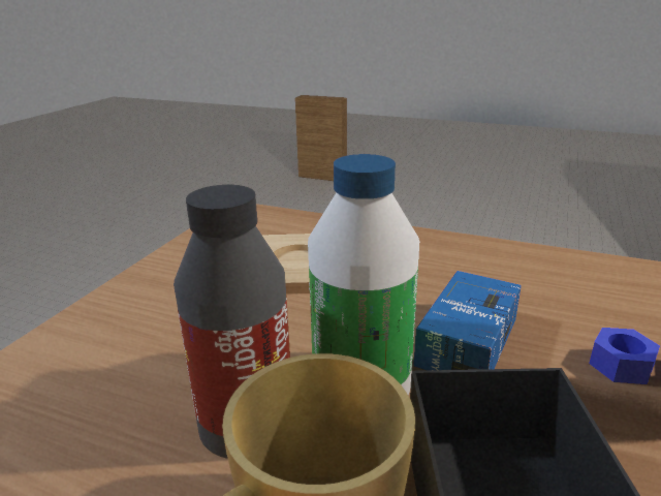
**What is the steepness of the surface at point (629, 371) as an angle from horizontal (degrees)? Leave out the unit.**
90

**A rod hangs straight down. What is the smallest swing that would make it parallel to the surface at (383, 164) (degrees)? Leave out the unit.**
89

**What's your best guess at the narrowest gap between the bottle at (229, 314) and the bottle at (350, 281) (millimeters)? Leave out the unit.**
17

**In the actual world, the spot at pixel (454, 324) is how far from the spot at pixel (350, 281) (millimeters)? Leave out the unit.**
95

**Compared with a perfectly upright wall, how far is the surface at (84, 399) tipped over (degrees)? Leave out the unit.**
90

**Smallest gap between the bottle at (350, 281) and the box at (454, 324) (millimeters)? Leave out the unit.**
6

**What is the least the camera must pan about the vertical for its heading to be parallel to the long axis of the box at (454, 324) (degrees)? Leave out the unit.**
30

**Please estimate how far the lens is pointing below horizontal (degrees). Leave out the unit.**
26

